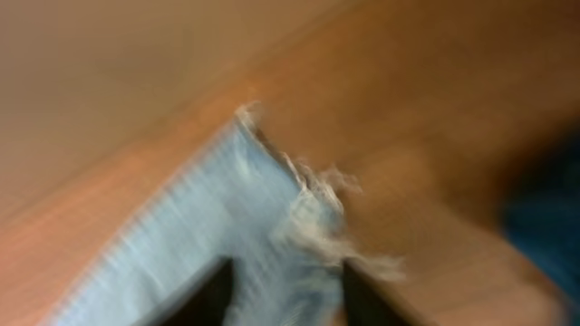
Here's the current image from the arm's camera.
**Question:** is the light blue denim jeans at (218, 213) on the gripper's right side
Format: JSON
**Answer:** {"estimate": false}

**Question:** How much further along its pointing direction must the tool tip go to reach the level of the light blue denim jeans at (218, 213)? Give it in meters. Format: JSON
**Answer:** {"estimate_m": 0.140}

